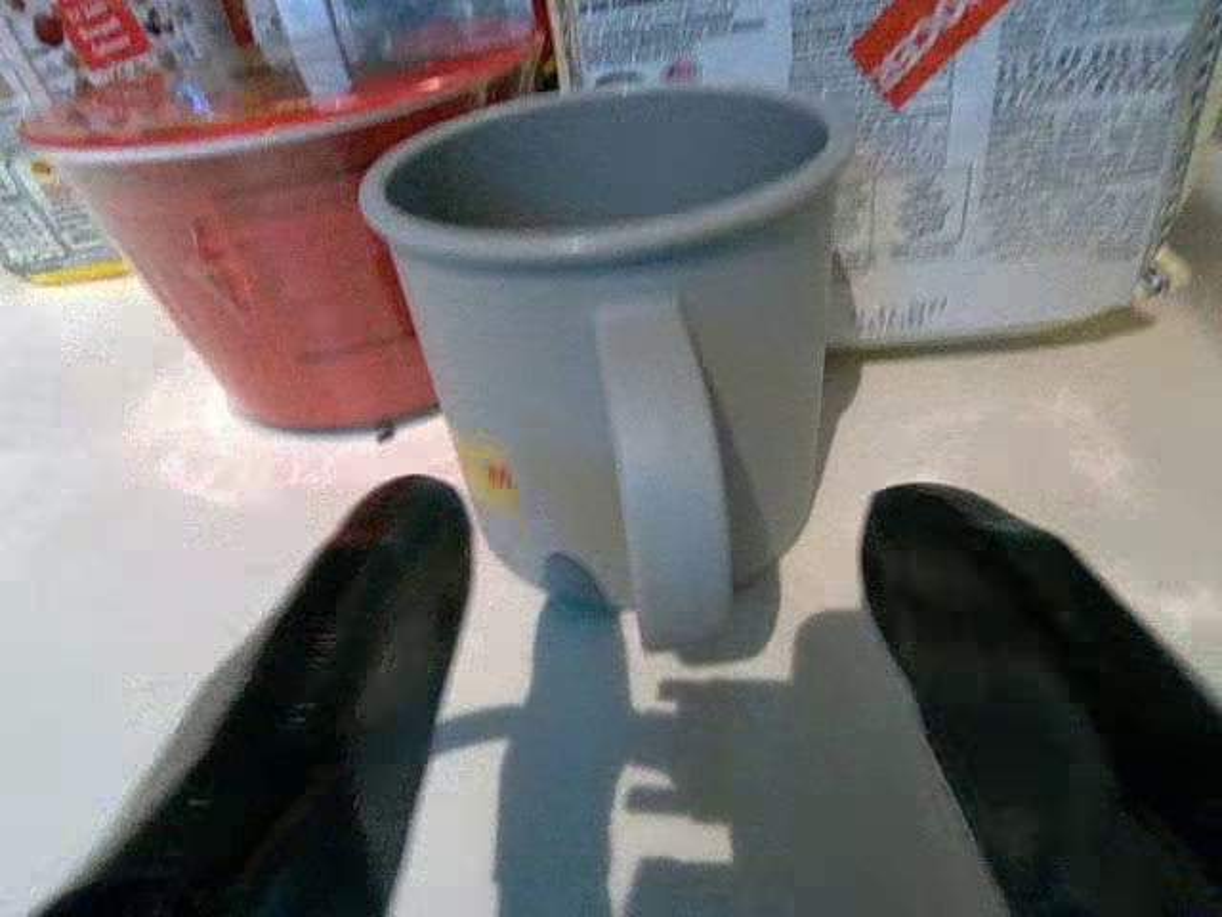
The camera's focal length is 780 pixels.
Input: What is the larger object in real life, the mug or the handle?
Output: The mug
Input: In this photo, which way must the mug travel vertically to reach the handle: up or down?
Output: Down
Input: For a robot that picked up the red cup, which way would it carry it to reach the handle, left or right in the frame?
Output: Right
Input: Ignoring left and right, is the handle up or down from the red cup in the picture?
Output: Down
Input: Relative to the mug, is the red cup on the left or the right in the image?
Output: Left
Input: What depth direction, closer to the camera or farther from it, takes the handle to the red cup?
Output: Farther
Input: The mug is fixed. To meet it, should the red cup go farther from the camera or closer to the camera? Reply with one of those two words.
Output: Closer
